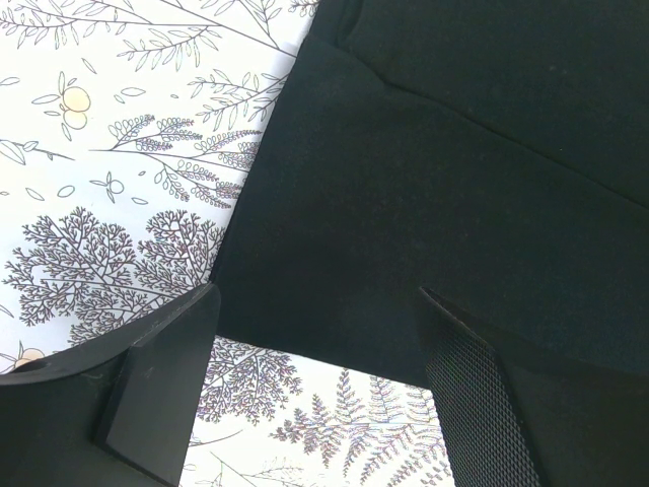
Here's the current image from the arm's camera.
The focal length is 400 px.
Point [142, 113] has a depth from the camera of 16.2 centimeters.
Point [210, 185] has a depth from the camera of 17.3 centimeters.
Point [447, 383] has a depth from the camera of 11.1 centimeters.
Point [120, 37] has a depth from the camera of 15.5 centimeters.
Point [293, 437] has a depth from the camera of 20.9 centimeters.
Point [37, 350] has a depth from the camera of 17.6 centimeters.
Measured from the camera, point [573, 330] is 22.1 centimeters away.
